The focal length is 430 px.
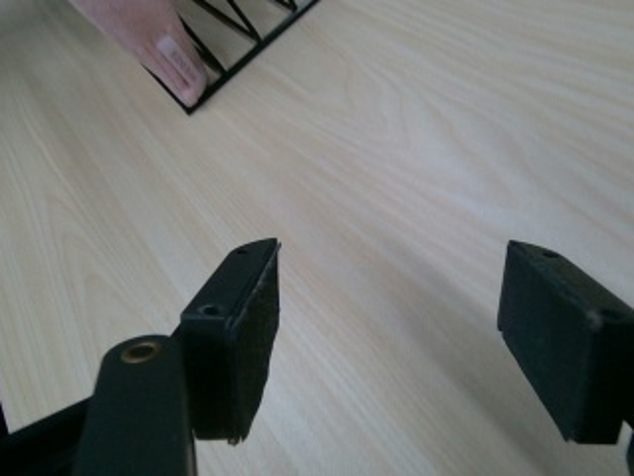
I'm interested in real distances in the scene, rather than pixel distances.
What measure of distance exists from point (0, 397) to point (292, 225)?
7.00 inches

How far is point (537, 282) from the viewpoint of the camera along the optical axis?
8.3 centimetres

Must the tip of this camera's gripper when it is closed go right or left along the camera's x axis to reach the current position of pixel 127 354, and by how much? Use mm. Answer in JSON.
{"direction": "left", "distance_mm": 46}

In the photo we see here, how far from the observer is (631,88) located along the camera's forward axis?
170 millimetres

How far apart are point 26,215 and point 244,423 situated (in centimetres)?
28.7

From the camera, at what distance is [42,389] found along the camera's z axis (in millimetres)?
225

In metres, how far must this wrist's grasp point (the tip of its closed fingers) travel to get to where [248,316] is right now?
0.046

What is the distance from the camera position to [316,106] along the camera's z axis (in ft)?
0.773

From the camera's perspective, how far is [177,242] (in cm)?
23.2

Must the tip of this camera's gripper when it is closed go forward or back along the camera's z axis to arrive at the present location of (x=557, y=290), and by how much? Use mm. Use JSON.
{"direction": "back", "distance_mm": 35}

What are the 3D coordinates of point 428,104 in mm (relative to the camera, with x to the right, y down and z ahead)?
(55, -65, 206)

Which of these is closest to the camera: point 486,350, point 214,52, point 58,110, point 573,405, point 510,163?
point 573,405

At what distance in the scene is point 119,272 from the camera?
0.239 meters

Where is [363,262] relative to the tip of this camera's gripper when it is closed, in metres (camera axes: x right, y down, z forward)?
(0.003, 0.004, 0.073)

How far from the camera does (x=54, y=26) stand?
0.406 meters

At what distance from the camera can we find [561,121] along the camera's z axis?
0.576 ft

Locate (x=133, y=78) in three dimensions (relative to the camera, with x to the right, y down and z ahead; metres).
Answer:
(-0.130, -0.114, 0.317)

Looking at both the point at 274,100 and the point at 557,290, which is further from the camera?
the point at 274,100

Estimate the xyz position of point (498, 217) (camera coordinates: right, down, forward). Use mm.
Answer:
(74, -8, 169)

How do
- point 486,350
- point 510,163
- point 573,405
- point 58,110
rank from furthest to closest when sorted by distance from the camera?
point 58,110
point 510,163
point 486,350
point 573,405

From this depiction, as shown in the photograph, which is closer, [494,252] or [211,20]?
[494,252]

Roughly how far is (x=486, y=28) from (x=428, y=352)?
0.165 metres

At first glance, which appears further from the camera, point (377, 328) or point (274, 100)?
point (274, 100)

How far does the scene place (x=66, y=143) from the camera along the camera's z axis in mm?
315

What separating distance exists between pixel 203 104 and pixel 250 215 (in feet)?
0.320

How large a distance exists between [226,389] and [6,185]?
329 mm

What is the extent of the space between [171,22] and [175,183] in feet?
0.291
